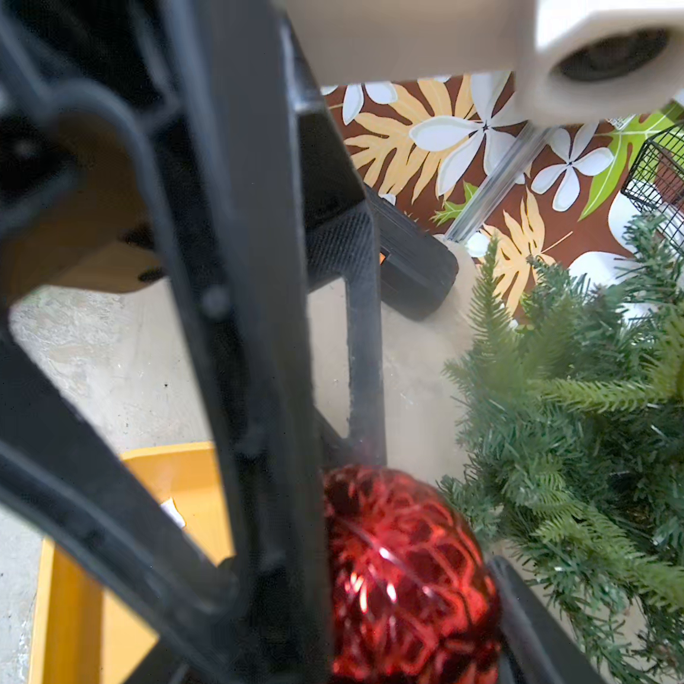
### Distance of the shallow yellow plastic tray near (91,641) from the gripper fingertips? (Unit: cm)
25.2 centimetres away.

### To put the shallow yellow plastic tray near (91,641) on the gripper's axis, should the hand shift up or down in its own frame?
Move the gripper down.

